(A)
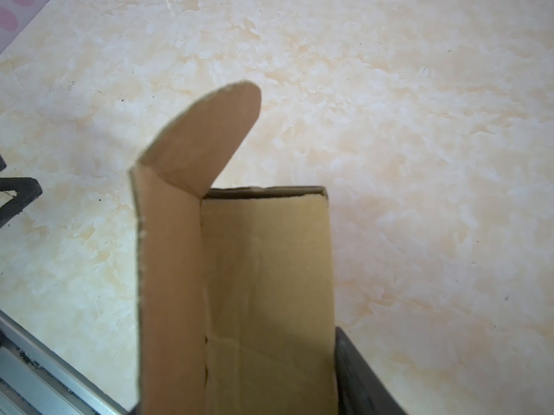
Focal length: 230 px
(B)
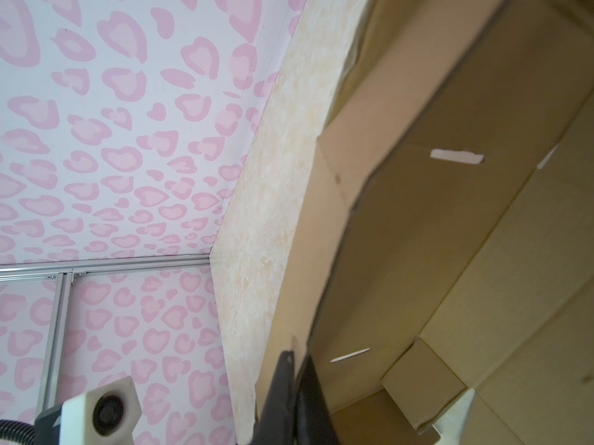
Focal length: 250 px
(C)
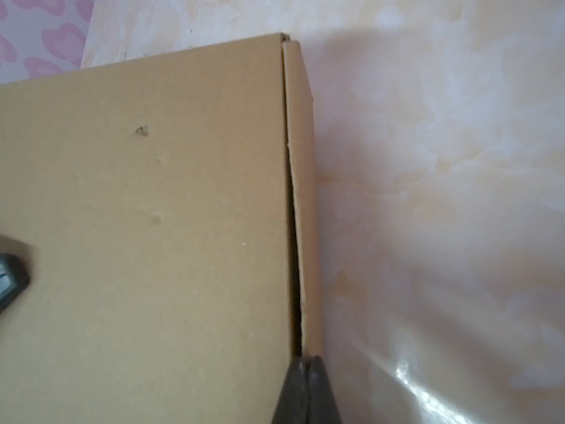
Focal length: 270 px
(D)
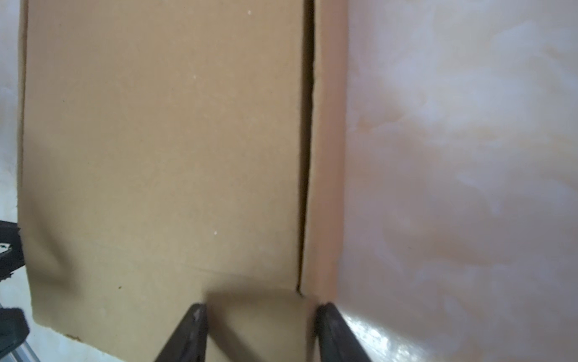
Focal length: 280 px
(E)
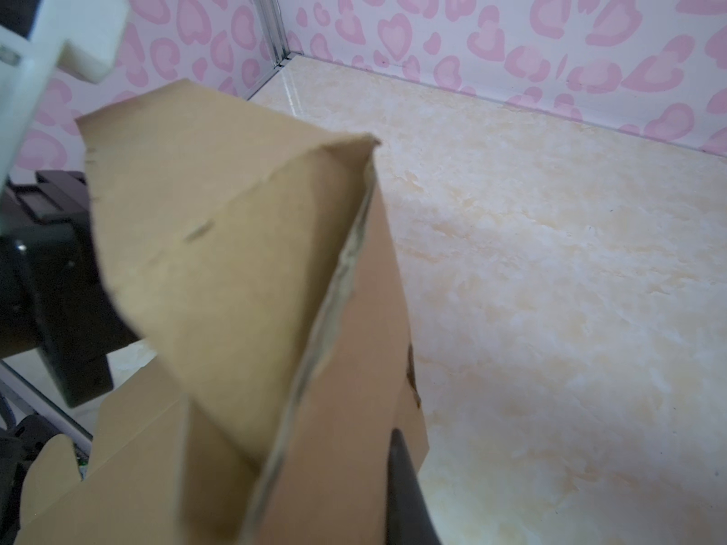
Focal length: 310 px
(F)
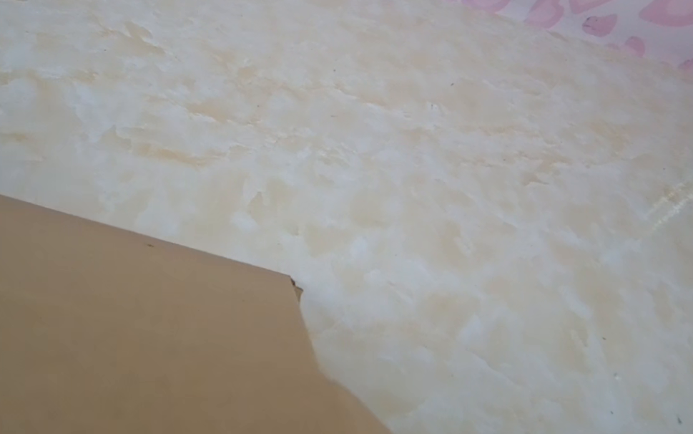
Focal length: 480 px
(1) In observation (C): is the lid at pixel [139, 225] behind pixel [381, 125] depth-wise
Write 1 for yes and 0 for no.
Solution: 0
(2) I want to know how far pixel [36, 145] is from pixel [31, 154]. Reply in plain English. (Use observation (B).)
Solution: Approximately 2.6 cm.
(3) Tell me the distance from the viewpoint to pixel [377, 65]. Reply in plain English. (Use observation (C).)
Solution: Depth: 14.6 cm.
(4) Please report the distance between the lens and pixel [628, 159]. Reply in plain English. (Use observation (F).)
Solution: Somewhere near 48.0 cm.
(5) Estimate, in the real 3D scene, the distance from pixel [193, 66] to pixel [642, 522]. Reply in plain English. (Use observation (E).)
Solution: About 88.2 cm.
